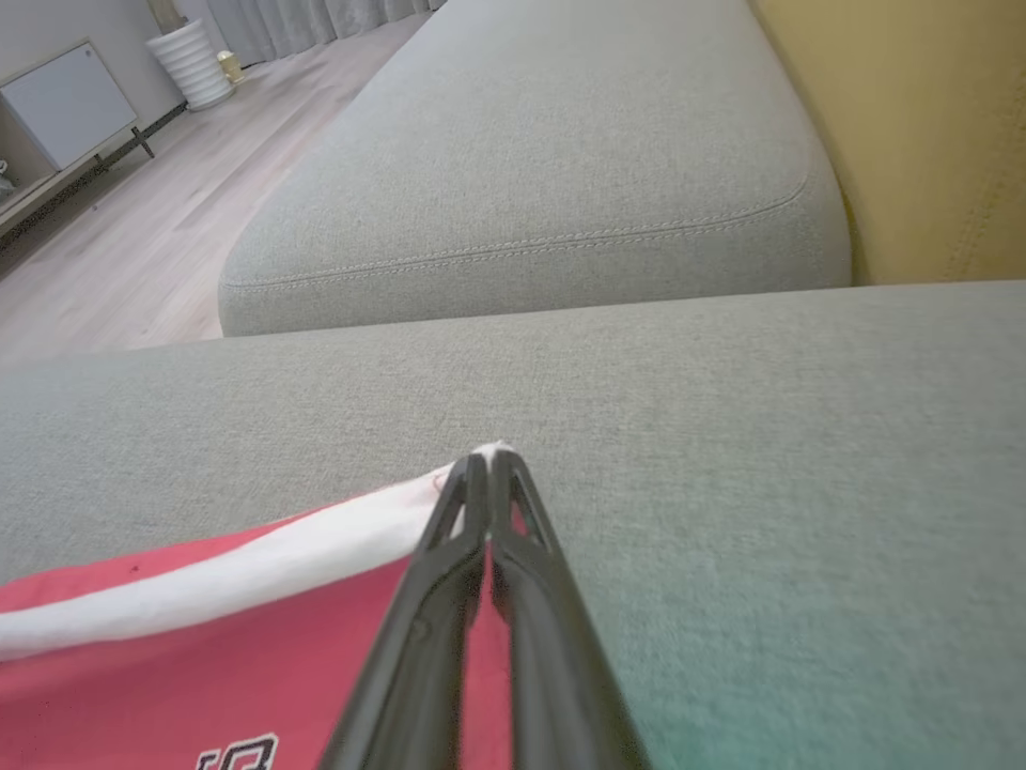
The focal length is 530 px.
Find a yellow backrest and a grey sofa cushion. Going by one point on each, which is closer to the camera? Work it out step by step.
Yellow backrest: at (1006, 128), depth ≈ 25.2 cm
Grey sofa cushion: at (546, 160), depth ≈ 42.0 cm
Compare the depths: 25.2 < 42.0
Closer to the camera: yellow backrest
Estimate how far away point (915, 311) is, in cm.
21.4
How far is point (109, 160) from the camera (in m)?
2.52
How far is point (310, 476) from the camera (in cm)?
22.4
